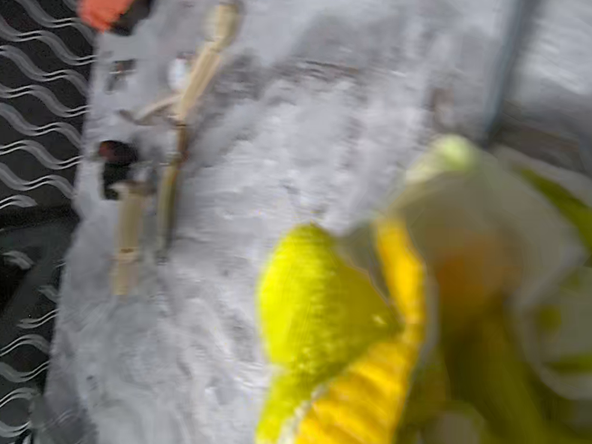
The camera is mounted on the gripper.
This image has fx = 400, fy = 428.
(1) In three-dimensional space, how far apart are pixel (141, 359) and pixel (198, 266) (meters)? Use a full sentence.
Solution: A straight line from pixel (141, 359) to pixel (198, 266) would be 0.13 m long.
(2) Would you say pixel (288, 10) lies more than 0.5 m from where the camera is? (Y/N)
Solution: N
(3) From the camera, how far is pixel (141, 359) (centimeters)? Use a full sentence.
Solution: Looking through the camera, pixel (141, 359) is about 40 cm away.
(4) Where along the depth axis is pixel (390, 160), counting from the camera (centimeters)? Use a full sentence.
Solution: Pixel (390, 160) sits 20 cm from the camera.
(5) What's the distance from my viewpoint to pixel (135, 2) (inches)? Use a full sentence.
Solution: The z-distance from the camera to pixel (135, 2) is 19 in.
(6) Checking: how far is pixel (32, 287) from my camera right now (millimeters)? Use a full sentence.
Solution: From where the picture was taken, pixel (32, 287) is about 253 mm away.
